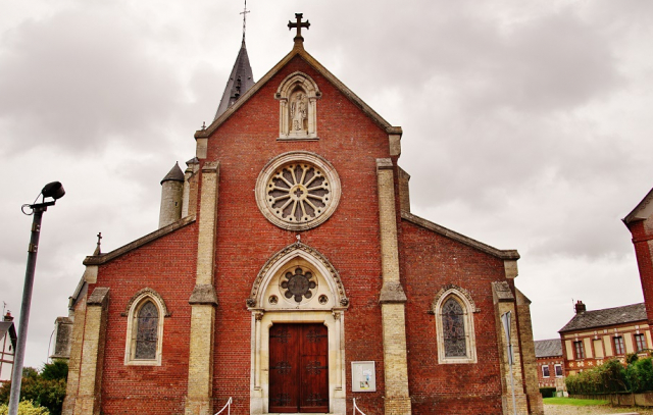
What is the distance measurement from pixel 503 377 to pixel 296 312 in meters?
6.79

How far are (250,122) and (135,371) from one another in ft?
30.4

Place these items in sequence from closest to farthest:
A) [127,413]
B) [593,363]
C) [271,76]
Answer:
[127,413], [271,76], [593,363]

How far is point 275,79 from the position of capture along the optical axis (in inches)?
813

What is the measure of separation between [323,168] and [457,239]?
5.15 m

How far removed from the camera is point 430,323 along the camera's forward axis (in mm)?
18151

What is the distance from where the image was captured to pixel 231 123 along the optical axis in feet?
66.1

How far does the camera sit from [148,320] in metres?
18.1

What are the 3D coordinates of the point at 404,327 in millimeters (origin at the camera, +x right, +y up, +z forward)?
(2417, -3731, 17454)

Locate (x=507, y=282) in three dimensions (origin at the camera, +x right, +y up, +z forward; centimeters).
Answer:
(595, -248, 1856)

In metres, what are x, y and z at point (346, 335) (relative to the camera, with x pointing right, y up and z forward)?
(0.63, -4.09, 17.87)

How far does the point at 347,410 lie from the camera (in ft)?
56.7

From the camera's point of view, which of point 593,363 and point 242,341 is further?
point 593,363

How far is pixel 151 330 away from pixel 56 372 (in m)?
6.89

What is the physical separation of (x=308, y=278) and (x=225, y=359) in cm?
369

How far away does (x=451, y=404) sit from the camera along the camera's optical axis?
17.5 metres

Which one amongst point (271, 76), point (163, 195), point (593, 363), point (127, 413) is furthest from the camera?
point (593, 363)

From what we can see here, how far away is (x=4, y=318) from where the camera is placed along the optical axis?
58.6 meters

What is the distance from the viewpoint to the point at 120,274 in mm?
18463

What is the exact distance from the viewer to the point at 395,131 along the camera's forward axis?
65.4ft

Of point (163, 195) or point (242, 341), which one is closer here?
point (242, 341)

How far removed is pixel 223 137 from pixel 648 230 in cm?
1587

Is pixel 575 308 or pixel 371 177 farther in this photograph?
pixel 575 308
